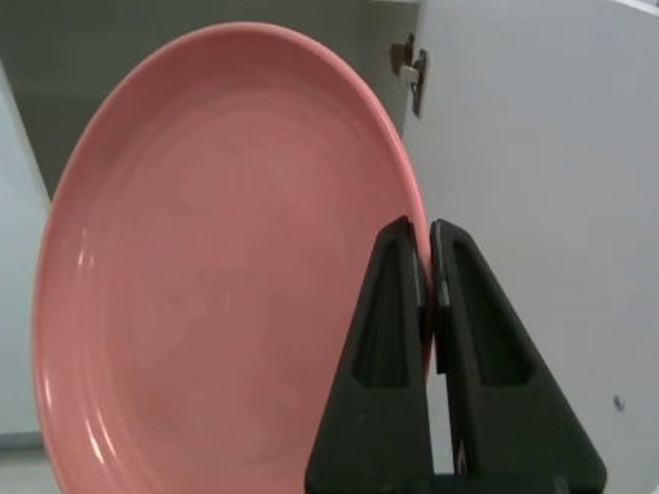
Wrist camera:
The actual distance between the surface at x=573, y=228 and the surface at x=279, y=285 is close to 17.8 centimeters.
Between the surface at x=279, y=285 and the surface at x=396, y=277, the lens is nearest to the surface at x=396, y=277.
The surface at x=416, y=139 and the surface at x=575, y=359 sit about 27.0 centimeters from each other.
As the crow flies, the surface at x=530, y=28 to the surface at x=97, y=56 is 73.7 centimeters.
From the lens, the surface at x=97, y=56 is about 82.1 centimeters away.
